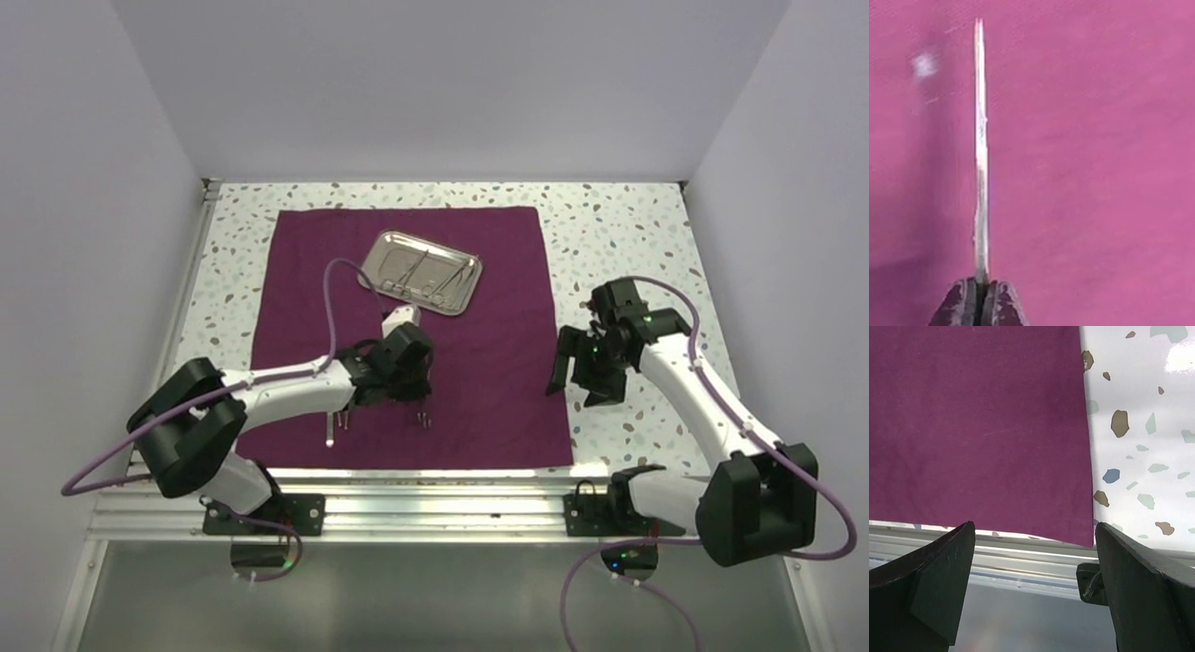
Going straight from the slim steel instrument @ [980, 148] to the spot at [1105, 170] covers 38 millimetres.
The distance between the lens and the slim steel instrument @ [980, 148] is 165 millimetres.
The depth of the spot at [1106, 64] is 174 millimetres.
